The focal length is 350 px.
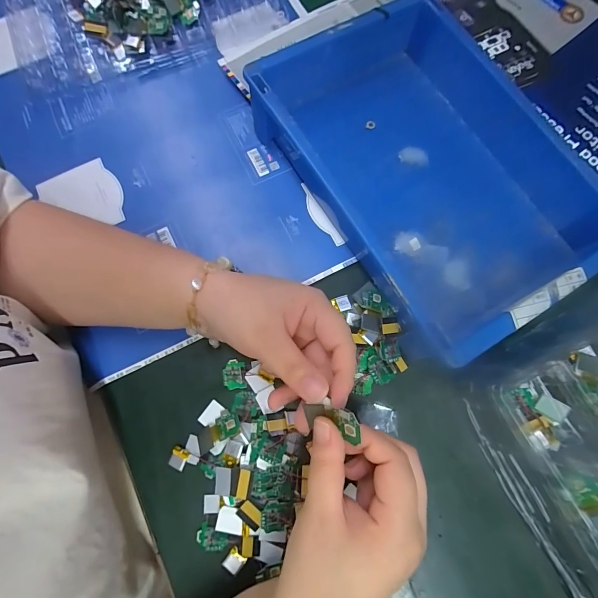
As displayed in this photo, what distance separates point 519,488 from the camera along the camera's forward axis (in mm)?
270

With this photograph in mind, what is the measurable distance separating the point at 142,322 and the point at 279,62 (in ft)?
0.834

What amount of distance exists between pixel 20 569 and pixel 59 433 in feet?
0.218

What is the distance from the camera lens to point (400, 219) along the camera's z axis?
33.0 cm

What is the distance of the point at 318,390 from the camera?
0.207 meters

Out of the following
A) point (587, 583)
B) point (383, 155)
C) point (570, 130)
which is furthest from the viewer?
point (570, 130)

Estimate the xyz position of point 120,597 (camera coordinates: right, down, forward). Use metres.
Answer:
(-0.122, 0.204, 0.240)

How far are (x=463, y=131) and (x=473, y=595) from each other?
16.57 inches

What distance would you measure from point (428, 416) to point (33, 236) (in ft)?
1.130

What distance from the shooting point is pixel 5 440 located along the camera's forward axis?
18.2 centimetres

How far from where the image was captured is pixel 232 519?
0.915 feet

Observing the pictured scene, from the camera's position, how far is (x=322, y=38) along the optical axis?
0.321m

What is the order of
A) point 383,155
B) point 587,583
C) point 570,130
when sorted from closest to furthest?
1. point 587,583
2. point 383,155
3. point 570,130

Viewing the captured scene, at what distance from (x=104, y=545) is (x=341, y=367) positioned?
196 mm

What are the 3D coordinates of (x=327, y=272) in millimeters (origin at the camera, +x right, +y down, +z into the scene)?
(26, -25, 328)

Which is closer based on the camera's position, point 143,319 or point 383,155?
point 143,319

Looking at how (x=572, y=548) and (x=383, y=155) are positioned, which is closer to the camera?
(x=572, y=548)

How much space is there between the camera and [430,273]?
1.037 ft

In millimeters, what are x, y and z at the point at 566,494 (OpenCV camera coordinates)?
(188, 137, 250)

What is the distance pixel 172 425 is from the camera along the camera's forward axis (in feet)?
0.999

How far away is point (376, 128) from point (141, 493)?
1.325 feet

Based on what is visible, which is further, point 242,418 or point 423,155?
point 423,155

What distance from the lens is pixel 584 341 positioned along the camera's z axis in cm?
26.3
